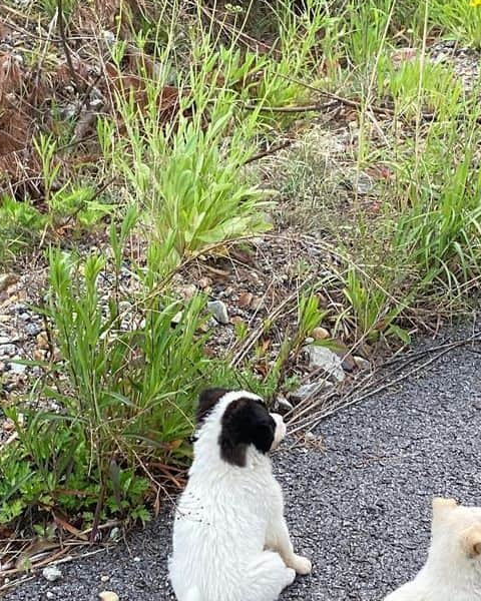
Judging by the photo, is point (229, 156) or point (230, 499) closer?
point (230, 499)

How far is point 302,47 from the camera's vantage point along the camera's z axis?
4.88 m

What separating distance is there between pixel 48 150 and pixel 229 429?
1828 mm

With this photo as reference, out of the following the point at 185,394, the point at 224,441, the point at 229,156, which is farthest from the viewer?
the point at 229,156

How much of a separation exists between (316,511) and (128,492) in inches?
22.1

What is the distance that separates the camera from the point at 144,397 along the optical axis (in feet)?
10.2

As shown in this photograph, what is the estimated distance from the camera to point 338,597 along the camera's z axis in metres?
2.86

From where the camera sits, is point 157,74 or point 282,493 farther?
point 157,74

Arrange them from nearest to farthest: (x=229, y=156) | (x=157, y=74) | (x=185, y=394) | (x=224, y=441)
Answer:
(x=224, y=441)
(x=185, y=394)
(x=229, y=156)
(x=157, y=74)

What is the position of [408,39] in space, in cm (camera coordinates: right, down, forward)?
(85, -131, 548)

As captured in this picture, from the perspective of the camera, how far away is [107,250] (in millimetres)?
3825

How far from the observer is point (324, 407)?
3557 millimetres

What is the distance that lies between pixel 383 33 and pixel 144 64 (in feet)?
3.48

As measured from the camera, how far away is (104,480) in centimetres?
306

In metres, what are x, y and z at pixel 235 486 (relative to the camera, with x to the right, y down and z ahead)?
(-0.01, 0.47, 2.68)

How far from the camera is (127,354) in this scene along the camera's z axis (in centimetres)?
312

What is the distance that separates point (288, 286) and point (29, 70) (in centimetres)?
159

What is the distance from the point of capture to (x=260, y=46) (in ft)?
16.8

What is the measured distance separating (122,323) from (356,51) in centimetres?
212

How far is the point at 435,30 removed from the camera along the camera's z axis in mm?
5526

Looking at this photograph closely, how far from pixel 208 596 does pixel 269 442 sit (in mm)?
420

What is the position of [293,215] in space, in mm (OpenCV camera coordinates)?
(201, -317, 4081)

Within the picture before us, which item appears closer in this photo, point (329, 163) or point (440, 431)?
point (440, 431)
